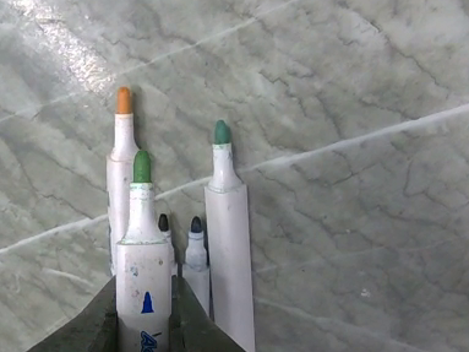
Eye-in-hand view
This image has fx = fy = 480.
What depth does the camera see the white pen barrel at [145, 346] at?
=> Approx. 10.9 centimeters
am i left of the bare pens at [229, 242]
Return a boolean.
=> True
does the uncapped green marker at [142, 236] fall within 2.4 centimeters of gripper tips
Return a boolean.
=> False
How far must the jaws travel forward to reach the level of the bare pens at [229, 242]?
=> Approx. 0.9 centimeters
